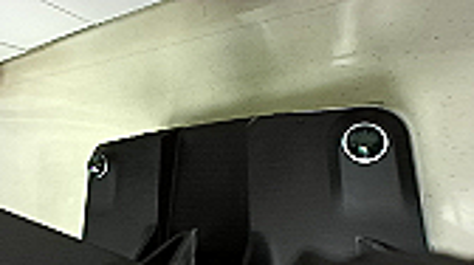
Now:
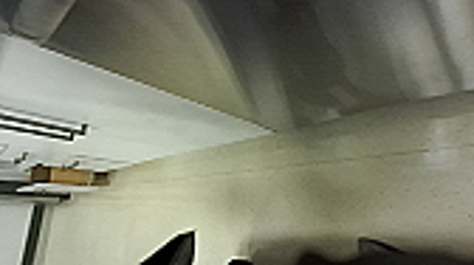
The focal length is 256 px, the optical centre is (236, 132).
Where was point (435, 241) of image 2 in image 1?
[347, 86]
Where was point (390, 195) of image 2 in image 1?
[313, 50]
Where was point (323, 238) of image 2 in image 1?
[245, 102]
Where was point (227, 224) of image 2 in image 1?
[145, 105]
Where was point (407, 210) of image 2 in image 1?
[327, 62]
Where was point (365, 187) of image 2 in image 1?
[290, 45]
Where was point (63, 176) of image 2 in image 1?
out of view
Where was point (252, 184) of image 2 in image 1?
[173, 59]
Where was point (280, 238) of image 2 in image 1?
[203, 109]
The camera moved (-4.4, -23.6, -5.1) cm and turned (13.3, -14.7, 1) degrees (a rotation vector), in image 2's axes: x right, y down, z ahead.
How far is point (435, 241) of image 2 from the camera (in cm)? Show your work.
In image 1: (347, 86)
Lens distortion: small
Corrected for the turn = (347, 86) rotated by (-13.3, 14.7, -1) degrees = (434, 141)
Disparity in y = 141 - 241 = -100 px
Pixels from centre = 141 - 132 = 9 px
Depth = (focal length × move down - pixels from centre × move ahead) / disparity = (256 × (-23.6) - 9 × (-5.1)) / (-100) = (-6041.6 - (-45.9)) / (-100) = -5995.7 / (-100) = 60.0 cm
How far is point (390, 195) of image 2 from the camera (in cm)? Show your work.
In image 1: (313, 50)
Lens distortion: small
Corrected for the turn = (313, 50) rotated by (-13.3, 14.7, -1) degrees = (385, 105)
Disparity in y = 105 - 195 = -90 px
Pixels from centre = 105 - 132 = -27 px
Depth = (focal length × move down - pixels from centre × move ahead) / disparity = (256 × (-23.6) - (-27) × (-5.1)) / (-90) = (-6041.6 - 137.7) / (-90) = -6179.3 / (-90) = 68.7 cm
